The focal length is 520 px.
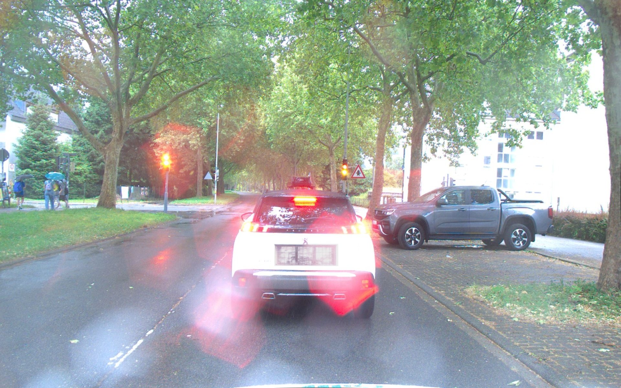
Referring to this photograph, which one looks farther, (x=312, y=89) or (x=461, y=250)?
(x=312, y=89)

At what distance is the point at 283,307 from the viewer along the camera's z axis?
5842mm

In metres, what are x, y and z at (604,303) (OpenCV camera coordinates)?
(3.90, 1.44, 7.04)

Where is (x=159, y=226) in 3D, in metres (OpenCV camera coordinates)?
(-6.43, 1.40, 21.52)

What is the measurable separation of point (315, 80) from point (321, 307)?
2561cm

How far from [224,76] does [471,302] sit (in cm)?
2521

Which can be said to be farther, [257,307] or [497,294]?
[497,294]

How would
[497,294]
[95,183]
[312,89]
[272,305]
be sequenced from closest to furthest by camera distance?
[272,305]
[497,294]
[312,89]
[95,183]

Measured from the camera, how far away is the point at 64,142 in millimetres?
58206

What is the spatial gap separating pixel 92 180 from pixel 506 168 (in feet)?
147

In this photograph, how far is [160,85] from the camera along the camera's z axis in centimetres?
3577

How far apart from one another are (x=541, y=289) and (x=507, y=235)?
7.78 m

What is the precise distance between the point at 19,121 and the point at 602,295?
5368 cm

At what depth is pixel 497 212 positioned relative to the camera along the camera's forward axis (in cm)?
1528

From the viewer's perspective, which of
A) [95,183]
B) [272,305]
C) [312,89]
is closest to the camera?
[272,305]

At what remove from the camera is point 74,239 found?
45.5 feet

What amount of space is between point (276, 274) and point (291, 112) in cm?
3999

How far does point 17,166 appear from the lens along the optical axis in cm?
4309

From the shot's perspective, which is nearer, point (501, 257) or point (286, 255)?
point (286, 255)

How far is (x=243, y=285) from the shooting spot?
594 cm

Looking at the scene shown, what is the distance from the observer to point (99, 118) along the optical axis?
187 feet

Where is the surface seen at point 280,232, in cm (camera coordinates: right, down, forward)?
(-40, 46, 600)

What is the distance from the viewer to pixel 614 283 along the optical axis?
7383 mm
